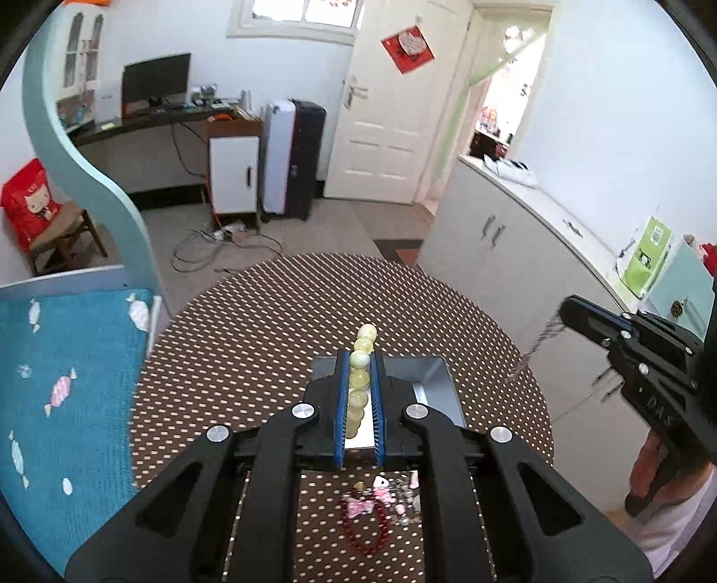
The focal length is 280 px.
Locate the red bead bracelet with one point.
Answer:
(364, 534)

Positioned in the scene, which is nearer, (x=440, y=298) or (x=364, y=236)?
(x=440, y=298)

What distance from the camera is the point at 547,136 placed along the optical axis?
109.3 centimetres

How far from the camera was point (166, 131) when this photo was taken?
138.0 cm

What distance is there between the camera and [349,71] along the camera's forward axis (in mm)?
1470

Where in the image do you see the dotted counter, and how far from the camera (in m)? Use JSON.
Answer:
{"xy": [251, 341], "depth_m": 0.333}

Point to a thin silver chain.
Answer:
[536, 345]

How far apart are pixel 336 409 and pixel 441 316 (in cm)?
38.6

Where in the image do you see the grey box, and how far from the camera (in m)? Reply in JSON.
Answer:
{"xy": [437, 381], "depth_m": 0.295}

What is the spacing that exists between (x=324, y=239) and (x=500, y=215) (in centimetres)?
112.0

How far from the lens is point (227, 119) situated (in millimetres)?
1084

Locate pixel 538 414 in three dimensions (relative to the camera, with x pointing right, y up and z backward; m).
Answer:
(0.276, -0.191, -0.325)

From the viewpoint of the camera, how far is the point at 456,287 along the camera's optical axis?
132.2 cm

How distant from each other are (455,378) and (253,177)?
1.453 m

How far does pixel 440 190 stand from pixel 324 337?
2.473 m

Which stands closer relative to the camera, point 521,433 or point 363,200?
point 521,433

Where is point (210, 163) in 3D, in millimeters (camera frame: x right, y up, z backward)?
(-794, 677, -1209)

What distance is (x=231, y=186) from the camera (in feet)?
4.467

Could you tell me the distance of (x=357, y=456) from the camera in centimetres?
23.1

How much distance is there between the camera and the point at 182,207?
69.05 inches

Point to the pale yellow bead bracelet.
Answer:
(359, 381)

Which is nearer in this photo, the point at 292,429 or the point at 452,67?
the point at 292,429
